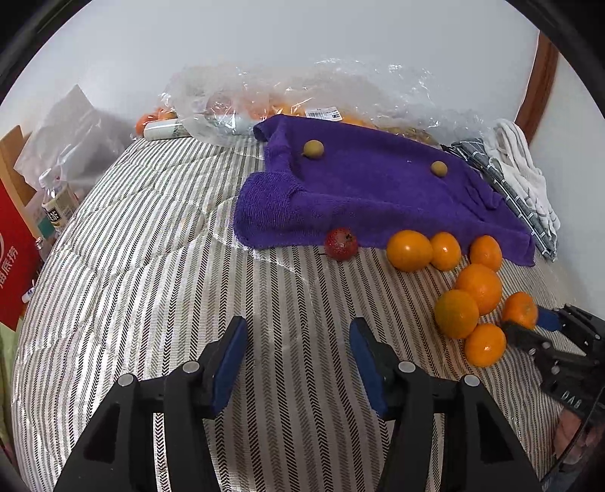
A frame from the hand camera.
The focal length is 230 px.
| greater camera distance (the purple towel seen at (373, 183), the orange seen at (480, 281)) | the purple towel |
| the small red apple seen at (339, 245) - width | 2.4 cm |
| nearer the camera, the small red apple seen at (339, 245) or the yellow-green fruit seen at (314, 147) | the small red apple |
